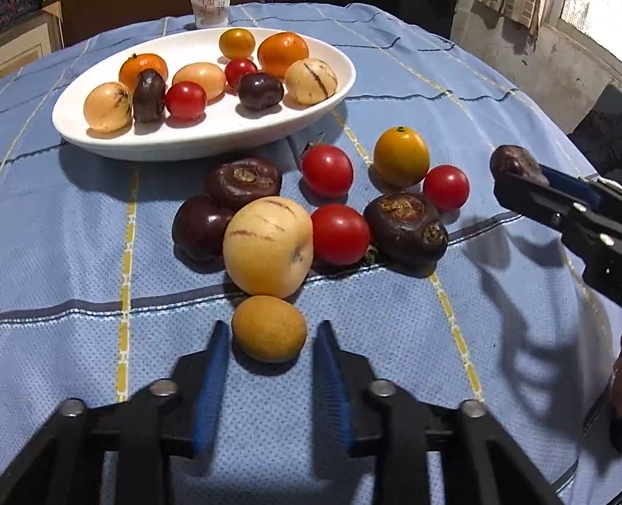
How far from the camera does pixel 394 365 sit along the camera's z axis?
128 mm

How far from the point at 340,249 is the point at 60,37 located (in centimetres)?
135.7

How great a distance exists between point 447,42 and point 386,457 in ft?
2.04

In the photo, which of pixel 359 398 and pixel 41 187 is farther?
pixel 41 187

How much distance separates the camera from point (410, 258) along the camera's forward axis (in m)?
0.15

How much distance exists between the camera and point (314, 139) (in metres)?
0.21

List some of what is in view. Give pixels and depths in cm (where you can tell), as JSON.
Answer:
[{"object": "white oval plate", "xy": [196, 144], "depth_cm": 14.5}, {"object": "paper cup", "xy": [209, 4], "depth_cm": 34.2}, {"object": "small tan fruit", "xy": [269, 329], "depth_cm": 10.7}, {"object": "dark water chestnut", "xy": [514, 161]}, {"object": "yellow tomato", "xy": [401, 156], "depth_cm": 17.5}, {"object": "pale striped melon", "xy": [267, 247], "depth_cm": 11.4}]

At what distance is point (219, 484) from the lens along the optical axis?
8.9cm

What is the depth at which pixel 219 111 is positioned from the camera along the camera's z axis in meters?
0.21

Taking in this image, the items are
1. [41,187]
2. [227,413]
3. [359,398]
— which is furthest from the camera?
[41,187]

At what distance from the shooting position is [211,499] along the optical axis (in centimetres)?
8.5

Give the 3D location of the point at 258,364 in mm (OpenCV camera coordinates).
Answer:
(-21, 47, 121)

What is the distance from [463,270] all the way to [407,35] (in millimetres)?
496

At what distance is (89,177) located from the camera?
0.555ft

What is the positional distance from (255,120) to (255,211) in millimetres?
121

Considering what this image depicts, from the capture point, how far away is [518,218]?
19.9 cm

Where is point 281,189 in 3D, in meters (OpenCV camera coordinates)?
(-0.016, -0.035, 0.166)
